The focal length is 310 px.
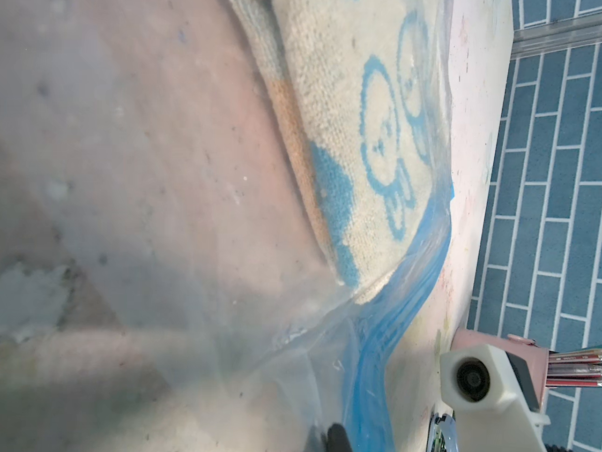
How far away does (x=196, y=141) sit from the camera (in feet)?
0.319

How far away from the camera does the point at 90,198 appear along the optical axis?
0.259 ft

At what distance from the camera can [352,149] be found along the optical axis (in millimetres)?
140

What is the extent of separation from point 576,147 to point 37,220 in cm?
72.2

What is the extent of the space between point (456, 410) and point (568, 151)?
23.21 inches

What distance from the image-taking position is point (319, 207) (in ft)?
0.443

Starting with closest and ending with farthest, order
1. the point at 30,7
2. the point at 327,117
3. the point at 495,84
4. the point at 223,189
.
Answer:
the point at 30,7, the point at 223,189, the point at 327,117, the point at 495,84

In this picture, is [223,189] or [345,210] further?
[345,210]

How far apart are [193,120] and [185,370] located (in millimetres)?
71

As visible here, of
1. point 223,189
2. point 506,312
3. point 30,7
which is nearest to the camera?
point 30,7

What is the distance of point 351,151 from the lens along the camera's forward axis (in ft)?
0.457

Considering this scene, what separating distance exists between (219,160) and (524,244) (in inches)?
24.68

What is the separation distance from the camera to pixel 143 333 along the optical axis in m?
0.090

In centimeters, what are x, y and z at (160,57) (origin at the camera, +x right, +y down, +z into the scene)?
(-3.6, -4.1, 8.8)

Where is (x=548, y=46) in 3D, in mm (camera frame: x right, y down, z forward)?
(463, -312, 575)

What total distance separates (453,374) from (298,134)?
144mm

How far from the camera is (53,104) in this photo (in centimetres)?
7.3

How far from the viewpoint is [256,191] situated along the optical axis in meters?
0.115

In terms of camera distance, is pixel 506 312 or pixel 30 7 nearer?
pixel 30 7

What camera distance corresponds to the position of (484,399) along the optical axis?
0.146m

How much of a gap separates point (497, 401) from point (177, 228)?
161 millimetres

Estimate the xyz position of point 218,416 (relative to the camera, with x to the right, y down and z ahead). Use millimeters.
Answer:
(-29, 64, 111)

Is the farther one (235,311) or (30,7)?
(235,311)
